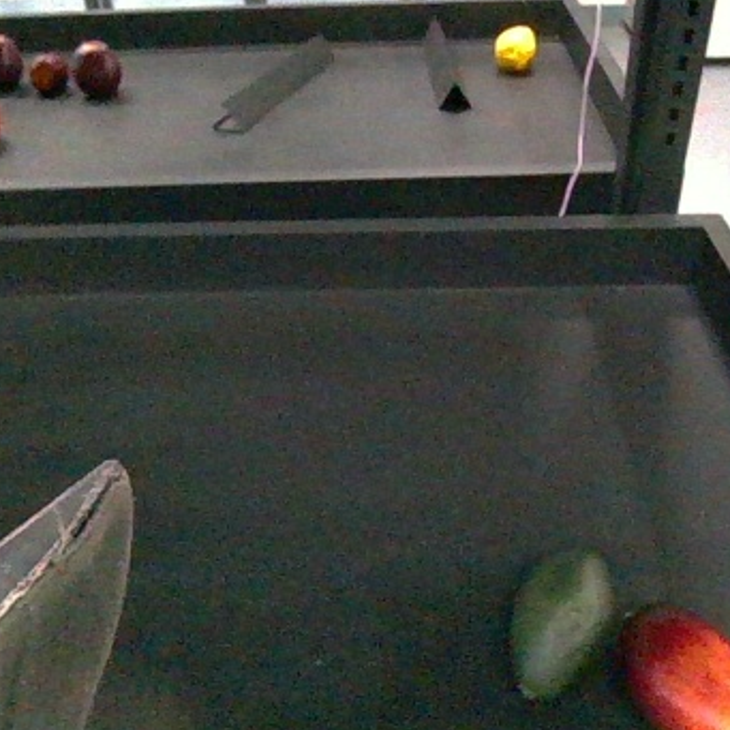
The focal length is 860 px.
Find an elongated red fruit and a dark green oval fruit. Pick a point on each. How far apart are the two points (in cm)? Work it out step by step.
Elongated red fruit: at (698, 688), depth ≈ 45.4 cm
Dark green oval fruit: at (566, 602), depth ≈ 50.7 cm
Offset across the image ≈ 6.8 cm
Depth offset = 50.7 - 45.4 = 5.3 cm
Straight-line distance = sqrt(offset across the image^2 + depth offset^2) = sqrt(6.8^2 + 5.3^2) = 8.6 cm
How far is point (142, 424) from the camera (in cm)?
72.0
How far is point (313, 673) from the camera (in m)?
0.516
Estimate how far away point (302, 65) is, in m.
1.446
